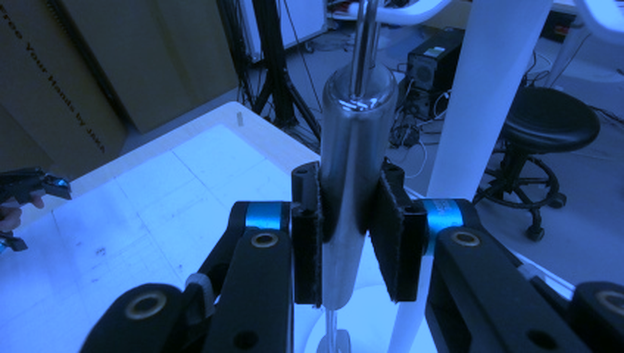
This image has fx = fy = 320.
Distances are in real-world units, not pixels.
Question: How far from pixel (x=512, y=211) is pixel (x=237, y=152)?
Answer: It comes to 117.1 cm.

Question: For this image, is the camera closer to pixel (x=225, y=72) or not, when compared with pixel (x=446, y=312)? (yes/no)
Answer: no

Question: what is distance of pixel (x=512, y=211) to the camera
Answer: Around 130.1 cm.

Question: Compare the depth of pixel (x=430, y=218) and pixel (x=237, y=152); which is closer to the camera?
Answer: Going with pixel (x=430, y=218).

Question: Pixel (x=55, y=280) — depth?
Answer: 51.0 cm, roughly.

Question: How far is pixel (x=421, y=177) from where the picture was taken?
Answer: 150.5 cm.

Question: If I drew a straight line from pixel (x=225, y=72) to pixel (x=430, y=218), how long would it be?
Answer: Close to 231.5 cm.

